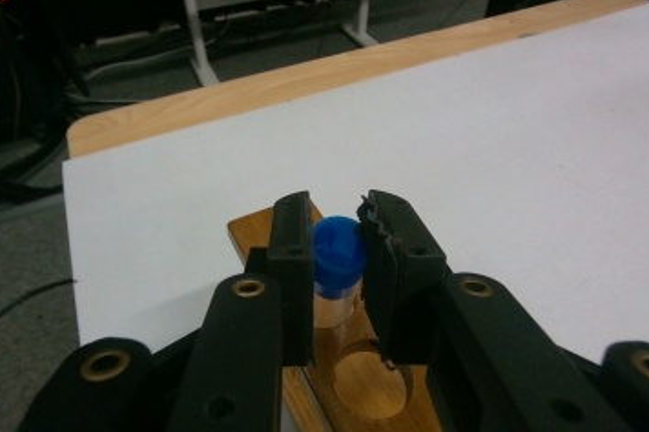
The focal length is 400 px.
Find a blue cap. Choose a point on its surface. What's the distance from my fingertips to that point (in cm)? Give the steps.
Where the fingertips would meet: at (334, 240), depth ≈ 11.4 cm
Blue cap: at (339, 246), depth ≈ 9.2 cm
Forward = object depth - fingertip depth = 9.2 - 11.4 = -2.2 cm
Right of the fingertips ≈ -0.1 cm
Down from the fingertips ≈ 0.0 cm
Total distance = sqrt(forward^2 + right^2 + down^2) = sqrt((-2.2)^2 + (-0.1)^2 + 0.0^2) = 2.2 cm
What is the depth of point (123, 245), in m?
0.256
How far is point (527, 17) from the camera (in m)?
0.546
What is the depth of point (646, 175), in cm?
29.4
